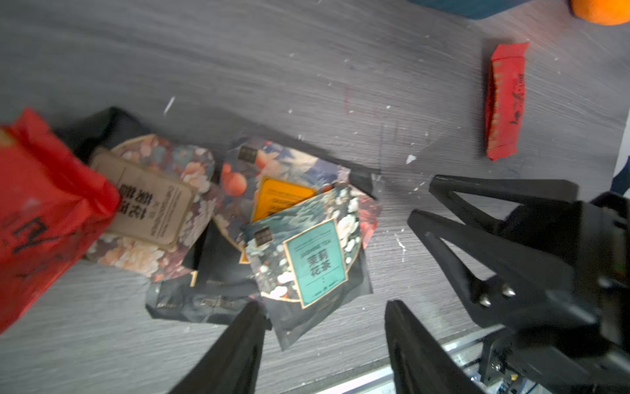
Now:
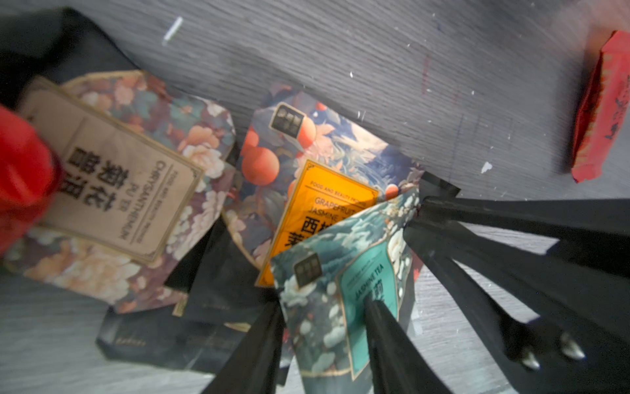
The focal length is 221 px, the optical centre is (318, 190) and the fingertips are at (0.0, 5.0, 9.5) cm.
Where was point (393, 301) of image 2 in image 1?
[339, 265]
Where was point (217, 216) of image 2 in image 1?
[209, 217]
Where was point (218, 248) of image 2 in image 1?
[212, 239]
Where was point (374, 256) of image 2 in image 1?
[322, 233]
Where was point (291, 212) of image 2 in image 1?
[258, 210]
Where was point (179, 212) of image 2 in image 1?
[185, 216]
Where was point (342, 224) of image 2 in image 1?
[288, 210]
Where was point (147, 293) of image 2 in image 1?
[169, 268]
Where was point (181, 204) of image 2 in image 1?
[185, 210]
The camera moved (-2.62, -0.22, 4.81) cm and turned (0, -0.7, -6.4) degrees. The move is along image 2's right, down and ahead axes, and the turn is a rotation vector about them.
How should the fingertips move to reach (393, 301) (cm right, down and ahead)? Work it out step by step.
In image 1: (339, 265)
Lens distortion: small
Without the rotation = (339, 265) rotated by (0, 0.7, 6.4) degrees = (333, 267)
Parallax in x = 333 − 393 = -60 px
Pixels from centre = 333 − 318 = 15 px
Depth = (focal length × move right − pixels from centre × move ahead) ÷ parallax = (221 × (-2.62) − 15 × 4.81) ÷ (-60) = (-579.02 − 72.15) ÷ (-60) = -651.17 ÷ (-60) = 10.9 cm
Right of the camera ≈ 3.6 cm
Down from the camera ≈ 5.0 cm
Offset = (right, down, depth) − fingertips = (3.6, 5.0, 10.9) − (0.0, 5.0, 9.5) = (3.6, 0.0, 1.4) cm
Between the fingers? maybe
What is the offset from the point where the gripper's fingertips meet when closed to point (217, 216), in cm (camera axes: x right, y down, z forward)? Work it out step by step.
In image 1: (209, 217)
Lens distortion: small, but non-square pixels can throw off triangulation
Depth ≈ 8.4 cm
Right of the camera = (x − centre x) × depth ÷ focal length = (217 − 318) × 8.4 ÷ 221 = -3.8 cm
Down from the camera = (y − centre y) × depth ÷ focal length = (216 − 190) × 8.4 ÷ 221 = 1.0 cm
Offset = (right, down, depth) − fingertips = (-3.8, 1.0, 8.4) − (0.0, 5.0, 9.5) = (-3.8, -4.0, -1.1) cm
Between the fingers? no
